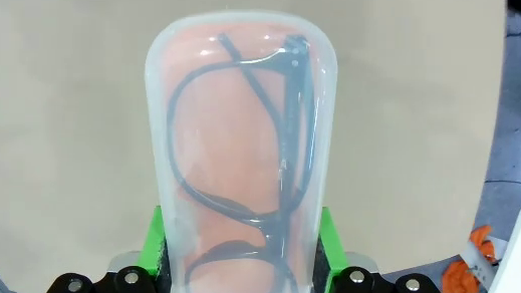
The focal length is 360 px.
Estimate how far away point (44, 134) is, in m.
0.305
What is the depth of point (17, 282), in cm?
37.6
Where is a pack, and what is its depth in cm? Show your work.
Position in the image: (239, 139)
Edge pixels: (158, 183), (324, 183)
Size in the image = 324 - 158 = 166 px
True size ≈ 5.6 cm
Depth = focal length × true size / size in the image = 360 × 5.6 / 166 = 12.1 cm
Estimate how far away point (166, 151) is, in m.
0.115
